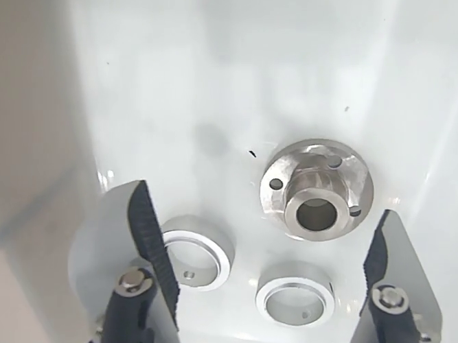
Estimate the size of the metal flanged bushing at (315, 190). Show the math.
Real size ≈ 5.6 cm
Endpoints: (260, 190), (373, 190)
Apparent size = 373 − 260 = 113 px
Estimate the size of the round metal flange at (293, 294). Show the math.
Real size ≈ 4.7 cm
Endpoints: (256, 294), (334, 294)
Apparent size = 334 − 256 = 78 px
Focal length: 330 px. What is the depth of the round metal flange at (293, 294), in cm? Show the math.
Distance from the camera = focal length × real size ÷ apparent size = 330 × 4.7 ÷ 78 = 19.9 cm
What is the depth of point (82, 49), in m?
0.147
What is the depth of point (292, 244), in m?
0.196
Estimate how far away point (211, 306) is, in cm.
23.5
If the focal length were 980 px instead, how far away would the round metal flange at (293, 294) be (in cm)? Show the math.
Distance from the camera = focal length × real size ÷ apparent size = 980 × 4.7 ÷ 78 = 59.1 cm
